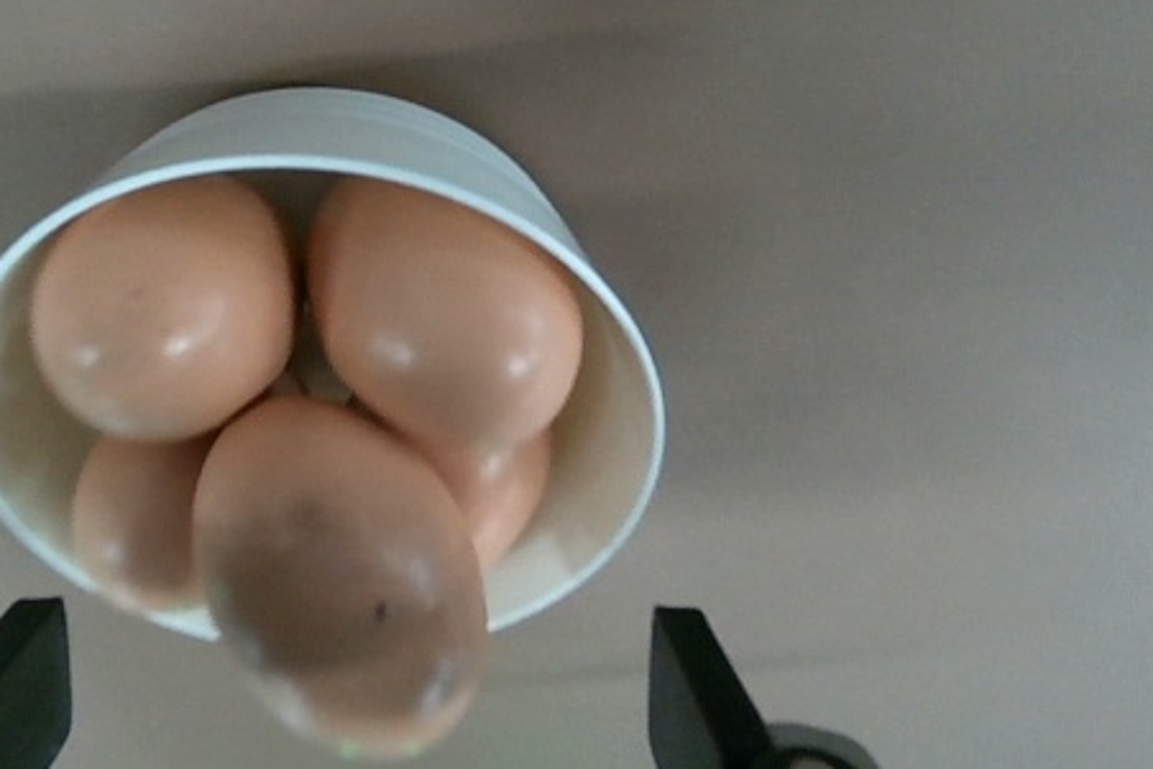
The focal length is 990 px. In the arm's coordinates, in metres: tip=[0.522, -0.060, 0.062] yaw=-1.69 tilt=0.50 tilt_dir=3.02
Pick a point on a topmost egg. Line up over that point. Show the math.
Topmost egg: at (336, 571)
Where the gripper would land: (368, 627)
Offset right in the image ≈ -0.003 m
Offset up in the image ≈ 0.026 m
Image right, in the arm's axes = (cos(yaw), sin(yaw)) = (cos(-1.69), sin(-1.69)) = (-0.119, -0.993)
Image up, in the arm's axes = (-sin(yaw), cos(yaw)) = (0.993, -0.119)
Move = offset right · image right + offset up · image up = -0.003 · (-0.119, -0.993) + 0.026 · (0.993, -0.119) = (0.026, 0.000) m
Target = tip + move = (0.522, -0.060) + (0.026, 0.000) = (0.548, -0.060) m
Distance to move = √(0.026² + 0.000²) = 0.026 m
Lined up already (within 0.02 m)? 0.026 ≥ 0.02, so no
